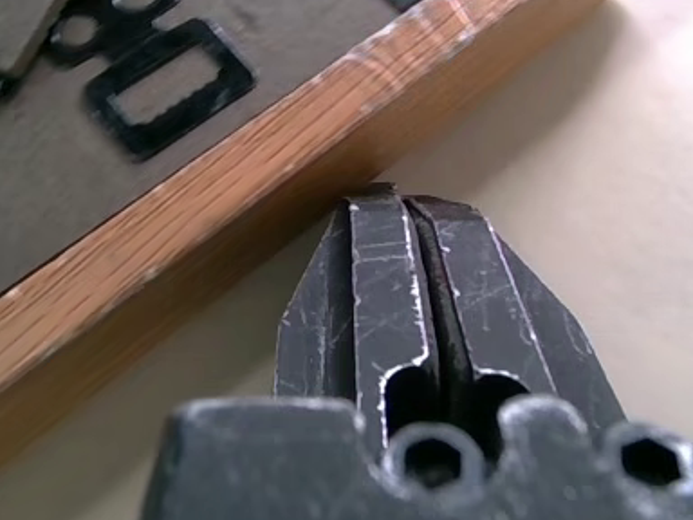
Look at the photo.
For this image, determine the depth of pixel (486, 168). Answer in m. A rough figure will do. approximately 0.12 m
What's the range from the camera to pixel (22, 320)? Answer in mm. approximately 85 mm
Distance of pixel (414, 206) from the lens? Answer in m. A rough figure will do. approximately 0.09 m
